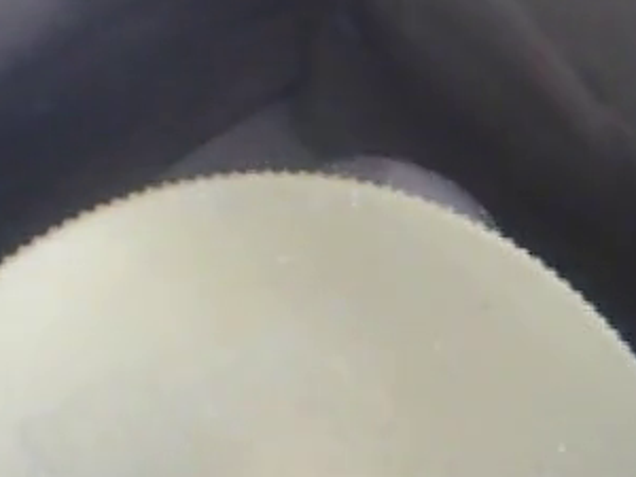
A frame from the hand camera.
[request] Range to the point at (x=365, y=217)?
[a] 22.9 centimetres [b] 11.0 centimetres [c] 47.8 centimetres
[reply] b
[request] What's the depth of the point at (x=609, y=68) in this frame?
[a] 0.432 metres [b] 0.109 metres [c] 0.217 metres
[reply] c
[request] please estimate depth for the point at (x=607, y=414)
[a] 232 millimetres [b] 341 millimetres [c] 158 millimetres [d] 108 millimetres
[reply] d
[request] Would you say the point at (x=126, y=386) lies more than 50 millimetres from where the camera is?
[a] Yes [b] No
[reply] a
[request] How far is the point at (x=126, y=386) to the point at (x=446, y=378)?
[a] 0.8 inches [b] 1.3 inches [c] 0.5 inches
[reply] b
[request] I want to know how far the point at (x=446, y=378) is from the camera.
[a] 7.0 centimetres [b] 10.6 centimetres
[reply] b
